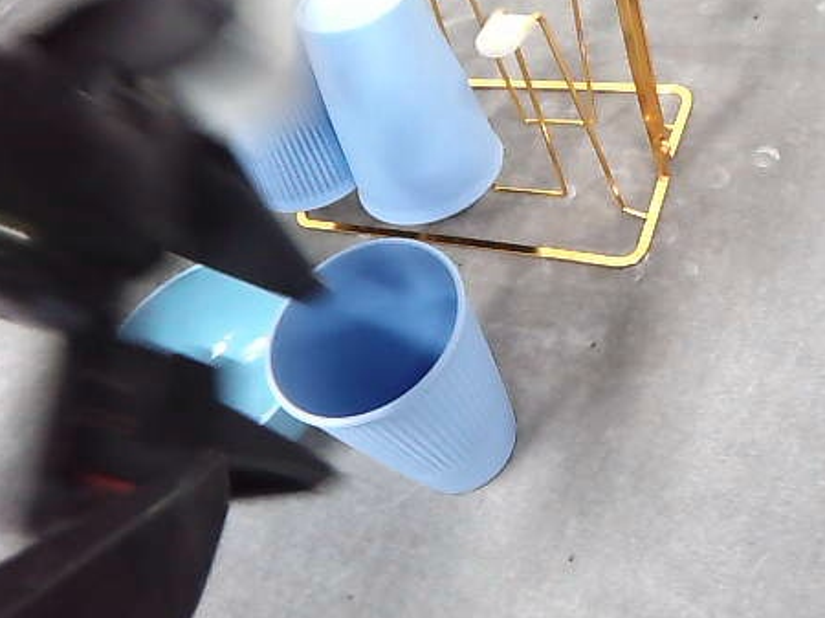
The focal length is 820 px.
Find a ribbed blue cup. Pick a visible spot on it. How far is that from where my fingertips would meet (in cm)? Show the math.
Where the fingertips would meet: at (538, 476), depth ≈ 12.3 cm
Ribbed blue cup: at (380, 362), depth ≈ 37.0 cm
Forward = object depth - fingertip depth = 37.0 - 12.3 = 24.7 cm
Right of the fingertips ≈ -6.9 cm
Down from the fingertips ≈ 0.8 cm
Total distance = √(forward² + right² + down²) = √(24.7² + (-6.9)² + 0.8²) = 25.7 cm
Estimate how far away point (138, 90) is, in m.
0.241
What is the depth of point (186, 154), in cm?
24.5
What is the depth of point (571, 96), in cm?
50.9
